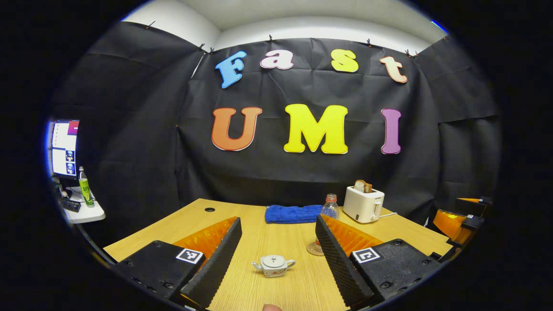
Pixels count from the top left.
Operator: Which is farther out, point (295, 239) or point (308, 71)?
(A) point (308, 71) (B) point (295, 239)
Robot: (A) point (308, 71)
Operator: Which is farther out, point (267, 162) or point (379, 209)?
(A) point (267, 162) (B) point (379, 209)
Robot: (A) point (267, 162)
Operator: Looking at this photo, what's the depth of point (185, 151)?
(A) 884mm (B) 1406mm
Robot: (A) 884mm
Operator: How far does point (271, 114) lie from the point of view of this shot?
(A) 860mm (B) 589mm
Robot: (A) 860mm
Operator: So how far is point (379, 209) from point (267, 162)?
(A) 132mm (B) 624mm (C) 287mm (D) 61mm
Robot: (B) 624mm
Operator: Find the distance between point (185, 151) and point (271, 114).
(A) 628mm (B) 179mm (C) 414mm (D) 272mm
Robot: (A) 628mm
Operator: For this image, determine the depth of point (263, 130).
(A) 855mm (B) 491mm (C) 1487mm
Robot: (A) 855mm
